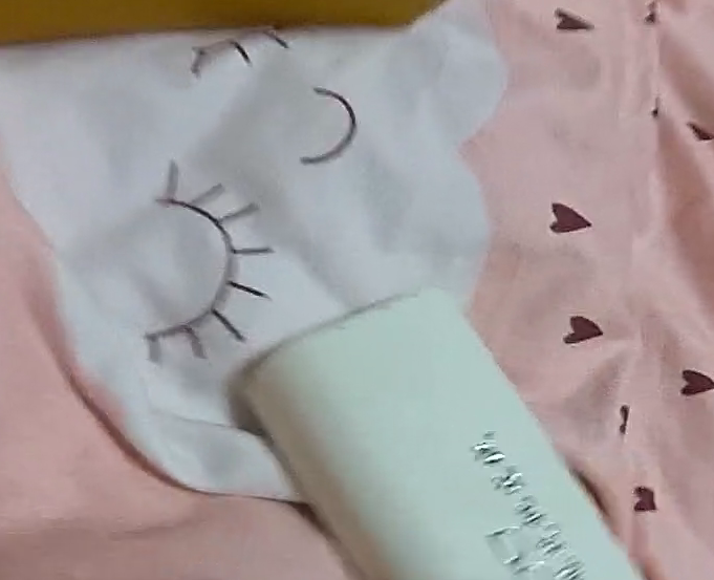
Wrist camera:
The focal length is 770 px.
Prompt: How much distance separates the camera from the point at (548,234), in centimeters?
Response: about 22.9 cm

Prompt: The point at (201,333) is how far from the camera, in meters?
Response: about 0.196 m

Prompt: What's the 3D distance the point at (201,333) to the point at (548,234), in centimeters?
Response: about 10.4 cm

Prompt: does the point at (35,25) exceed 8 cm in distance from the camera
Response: yes

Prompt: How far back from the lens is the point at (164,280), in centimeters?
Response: about 19.6 cm

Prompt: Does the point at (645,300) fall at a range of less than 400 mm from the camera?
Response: yes

